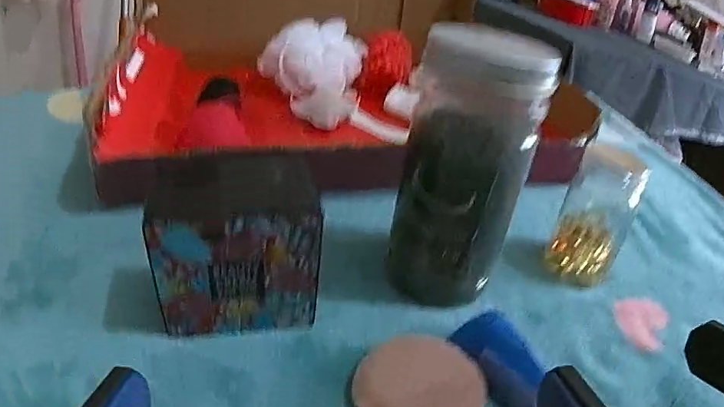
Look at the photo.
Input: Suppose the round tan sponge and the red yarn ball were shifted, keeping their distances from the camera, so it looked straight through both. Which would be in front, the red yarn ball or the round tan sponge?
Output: the round tan sponge
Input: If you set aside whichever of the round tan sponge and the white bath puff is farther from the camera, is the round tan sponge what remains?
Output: yes
